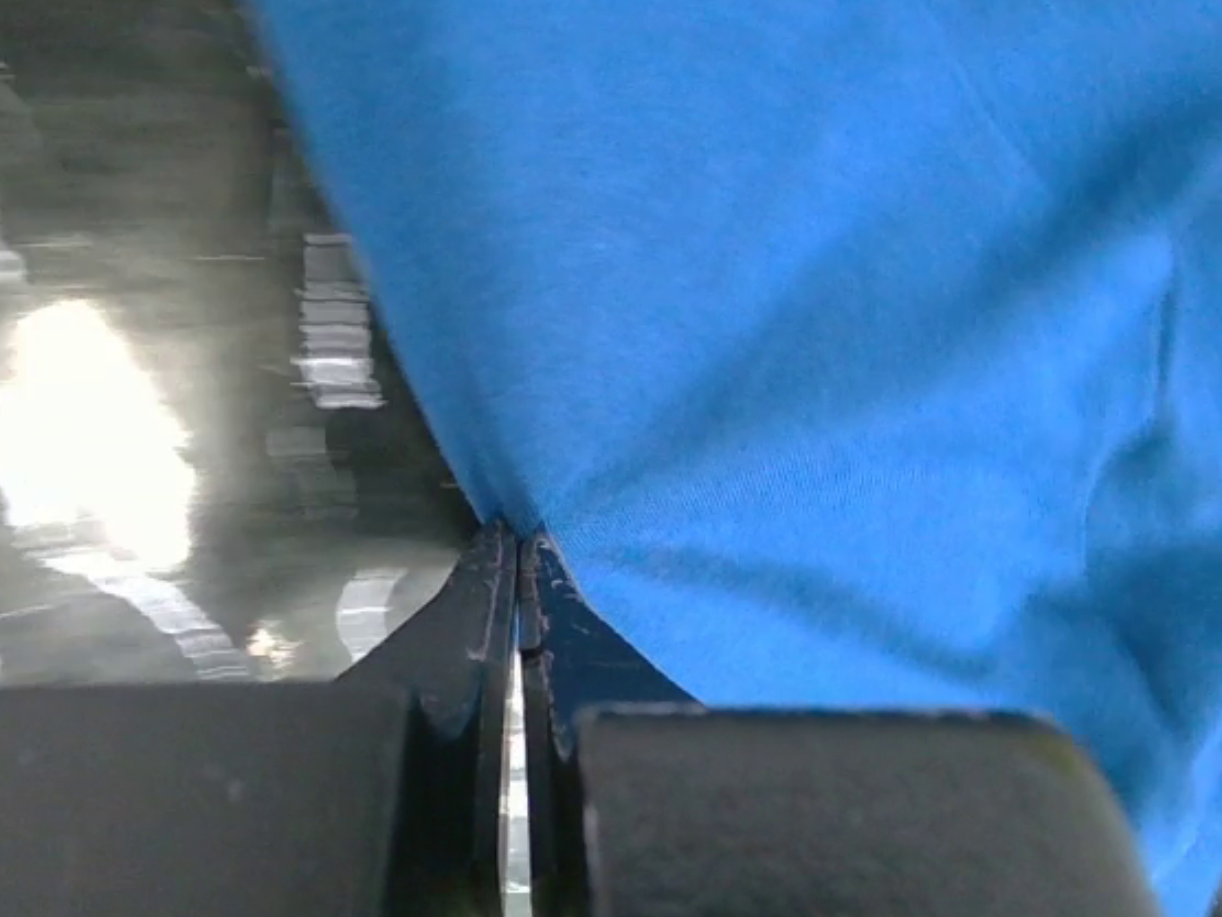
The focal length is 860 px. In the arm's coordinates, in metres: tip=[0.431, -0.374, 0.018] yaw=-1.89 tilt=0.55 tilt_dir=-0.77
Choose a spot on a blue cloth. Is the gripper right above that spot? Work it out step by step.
Blue cloth: at (794, 236)
Where the gripper would land: (518, 552)
Offset right in the image ≈ 0.044 m
Offset up in the image ≈ 0.054 m
Image right, in the arm's axes = (cos(yaw), sin(yaw)) = (cos(-1.89), sin(-1.89)) = (-0.314, -0.949)
Image up, in the arm's axes = (-sin(yaw), cos(yaw)) = (0.949, -0.314)
Move = offset right · image right + offset up · image up = 0.044 · (-0.314, -0.949) + 0.054 · (0.949, -0.314) = (0.037, -0.059) m
Target = tip + move = (0.431, -0.374) + (0.037, -0.059) = (0.468, -0.433) m
Length of the move = √(0.037² + (-0.059)²) = 0.070 m
Lined up (within 0.02 m)? 0.070 ≥ 0.02, so no
